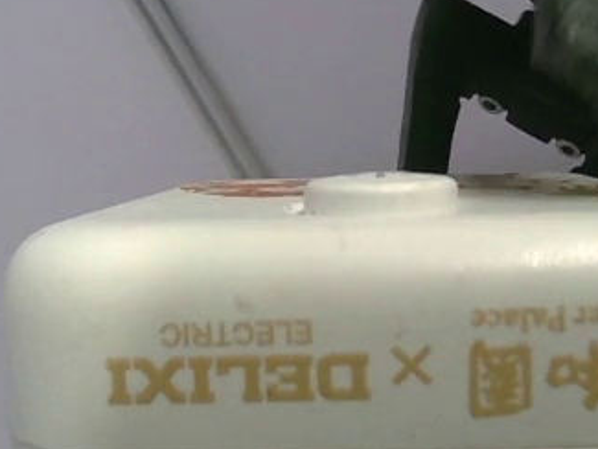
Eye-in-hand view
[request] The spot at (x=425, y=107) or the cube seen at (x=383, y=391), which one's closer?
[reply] the cube seen at (x=383, y=391)
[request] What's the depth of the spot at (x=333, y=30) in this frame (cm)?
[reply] 76.3 cm
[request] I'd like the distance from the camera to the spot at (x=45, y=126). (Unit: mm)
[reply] 712 mm
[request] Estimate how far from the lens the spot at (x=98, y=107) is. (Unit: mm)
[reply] 762 mm
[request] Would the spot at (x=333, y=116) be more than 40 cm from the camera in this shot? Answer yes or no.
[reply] yes
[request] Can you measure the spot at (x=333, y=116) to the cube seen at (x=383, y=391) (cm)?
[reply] 78.3 cm
